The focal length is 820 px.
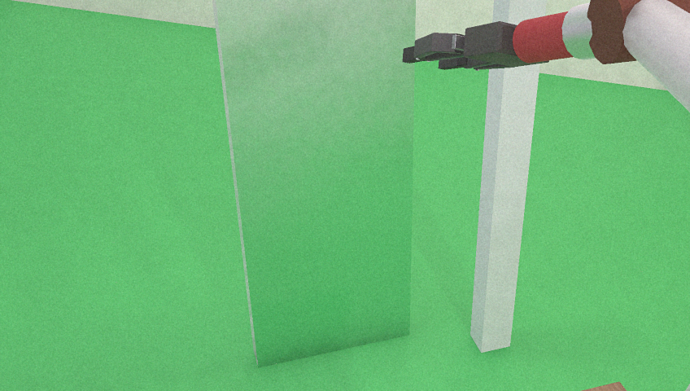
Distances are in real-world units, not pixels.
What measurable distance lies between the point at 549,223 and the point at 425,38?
5.735 feet

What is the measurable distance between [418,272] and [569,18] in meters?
1.640

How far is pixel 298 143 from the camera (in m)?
1.744

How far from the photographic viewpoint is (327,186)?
181.9 cm

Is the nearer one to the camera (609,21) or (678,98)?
(678,98)

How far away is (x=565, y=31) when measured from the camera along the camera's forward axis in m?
0.757

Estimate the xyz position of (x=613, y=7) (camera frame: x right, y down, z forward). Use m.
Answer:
(0.224, -0.156, 0.688)

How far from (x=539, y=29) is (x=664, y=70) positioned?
0.245 m

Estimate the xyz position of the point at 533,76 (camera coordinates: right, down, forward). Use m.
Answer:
(0.384, -0.241, 1.680)

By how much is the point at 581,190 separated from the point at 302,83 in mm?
1347

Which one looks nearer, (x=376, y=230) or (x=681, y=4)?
(x=681, y=4)

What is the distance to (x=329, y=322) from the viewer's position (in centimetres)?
202.6

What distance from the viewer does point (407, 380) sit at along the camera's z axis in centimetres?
199.6

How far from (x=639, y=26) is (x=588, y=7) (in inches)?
3.95

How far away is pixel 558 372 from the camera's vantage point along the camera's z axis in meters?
2.002

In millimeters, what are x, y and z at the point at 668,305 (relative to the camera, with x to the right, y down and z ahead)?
(863, 292, 2200)

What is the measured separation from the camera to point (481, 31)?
0.841m

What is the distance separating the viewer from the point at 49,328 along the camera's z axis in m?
2.191

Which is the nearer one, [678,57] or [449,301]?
[678,57]

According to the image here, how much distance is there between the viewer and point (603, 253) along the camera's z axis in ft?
7.871

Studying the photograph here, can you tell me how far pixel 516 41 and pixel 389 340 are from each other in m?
1.399

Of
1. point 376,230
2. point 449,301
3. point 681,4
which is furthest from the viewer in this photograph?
point 449,301

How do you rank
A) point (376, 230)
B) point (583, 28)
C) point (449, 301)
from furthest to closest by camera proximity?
point (449, 301) → point (376, 230) → point (583, 28)
